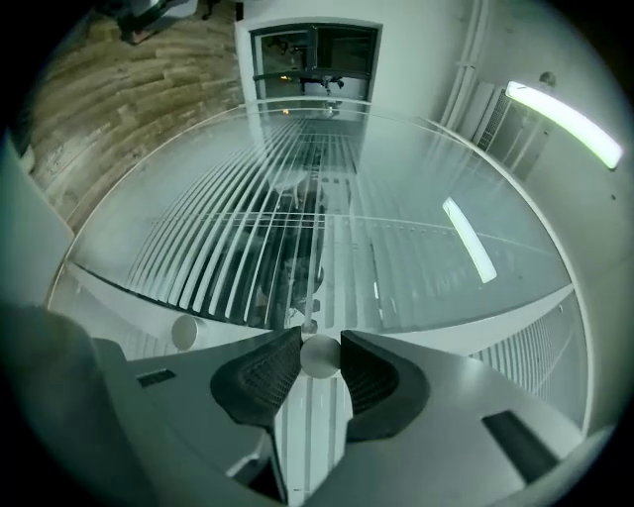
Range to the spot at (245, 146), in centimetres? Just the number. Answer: 39.7
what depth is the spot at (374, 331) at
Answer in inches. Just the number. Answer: 5.5
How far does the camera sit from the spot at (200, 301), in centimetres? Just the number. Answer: 14.6
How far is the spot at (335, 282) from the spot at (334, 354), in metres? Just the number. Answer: 0.080
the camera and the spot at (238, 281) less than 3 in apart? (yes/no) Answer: No
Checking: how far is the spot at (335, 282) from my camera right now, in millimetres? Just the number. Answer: 168
